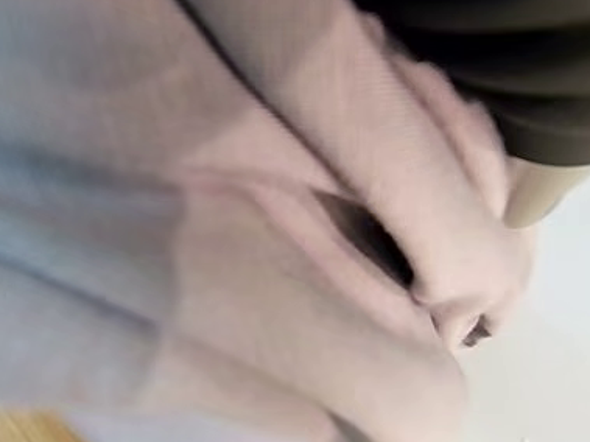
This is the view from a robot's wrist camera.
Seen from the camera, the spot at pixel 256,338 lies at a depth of 72 mm.
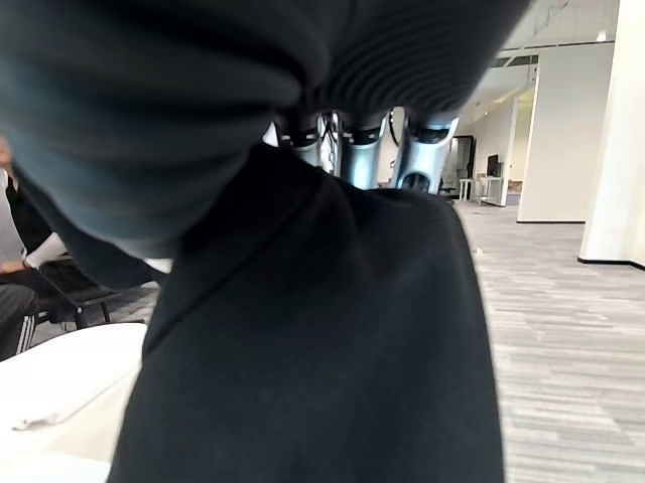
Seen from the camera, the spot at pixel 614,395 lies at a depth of 1104 mm.
